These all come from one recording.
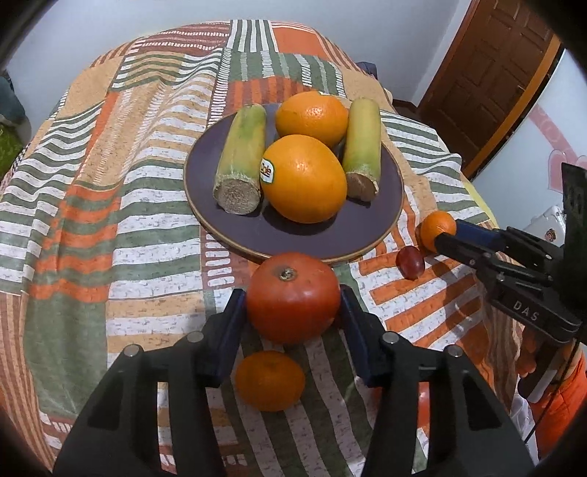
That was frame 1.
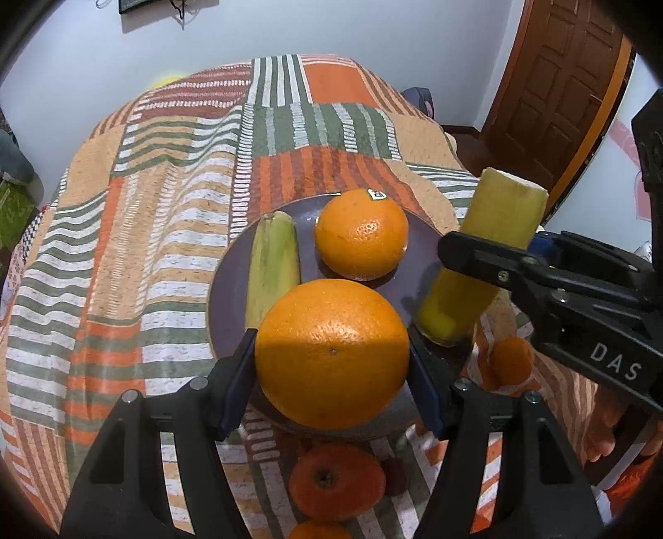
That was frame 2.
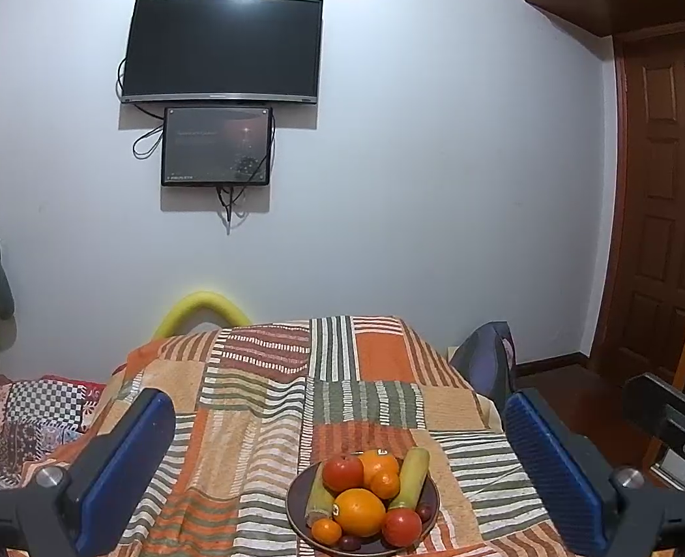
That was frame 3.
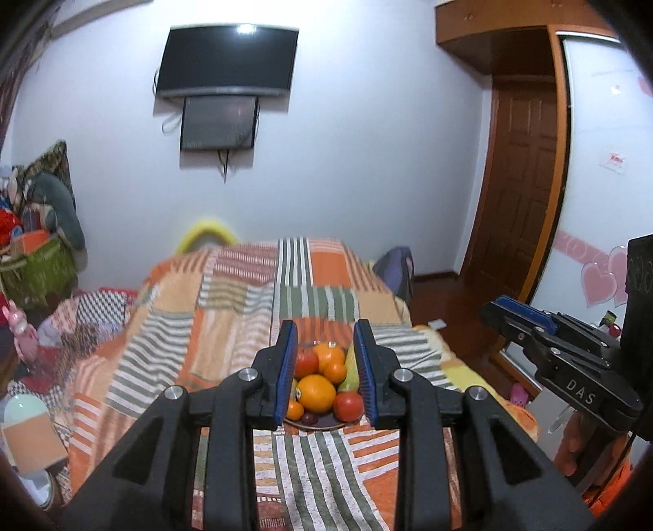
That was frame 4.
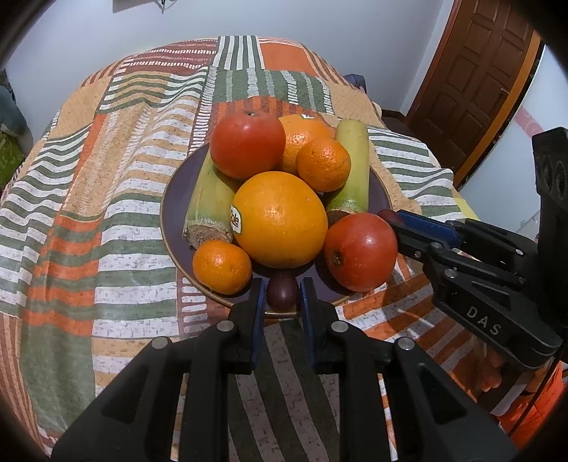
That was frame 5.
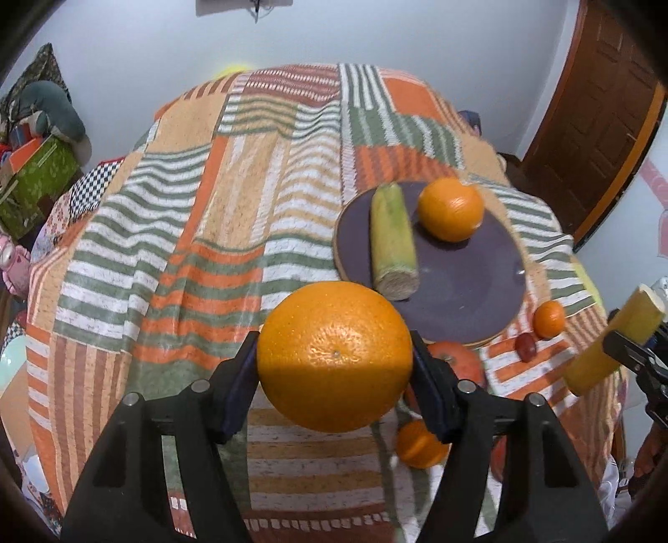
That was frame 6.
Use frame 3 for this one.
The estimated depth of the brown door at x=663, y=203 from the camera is 1.544 metres.
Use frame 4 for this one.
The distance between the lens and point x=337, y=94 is 1.234 metres.
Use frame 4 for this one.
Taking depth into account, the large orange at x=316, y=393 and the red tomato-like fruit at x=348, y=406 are 0.052 metres apart.
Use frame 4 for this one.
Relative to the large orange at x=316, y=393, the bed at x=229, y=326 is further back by 0.169 metres.
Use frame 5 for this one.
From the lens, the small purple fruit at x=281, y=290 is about 0.117 metres away.
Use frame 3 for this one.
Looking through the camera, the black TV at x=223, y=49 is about 1.229 metres away.
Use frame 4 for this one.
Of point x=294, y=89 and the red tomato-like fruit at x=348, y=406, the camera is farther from point x=294, y=89.
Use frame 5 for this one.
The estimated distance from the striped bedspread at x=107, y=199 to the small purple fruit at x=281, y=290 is 0.193 metres.
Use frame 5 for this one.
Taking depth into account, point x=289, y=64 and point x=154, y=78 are 0.269 metres apart.
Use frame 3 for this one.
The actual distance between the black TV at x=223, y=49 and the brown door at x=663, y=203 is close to 2.148 metres.
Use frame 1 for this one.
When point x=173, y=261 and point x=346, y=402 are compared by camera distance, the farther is point x=173, y=261.
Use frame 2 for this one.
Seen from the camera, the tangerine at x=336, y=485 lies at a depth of 0.086 metres.
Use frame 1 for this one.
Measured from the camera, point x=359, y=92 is 0.351 metres away.
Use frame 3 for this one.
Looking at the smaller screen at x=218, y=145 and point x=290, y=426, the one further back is the smaller screen at x=218, y=145.
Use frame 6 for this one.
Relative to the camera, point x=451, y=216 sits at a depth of 0.210 metres.
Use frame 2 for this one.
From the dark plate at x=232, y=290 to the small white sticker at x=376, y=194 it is 0.122 metres.
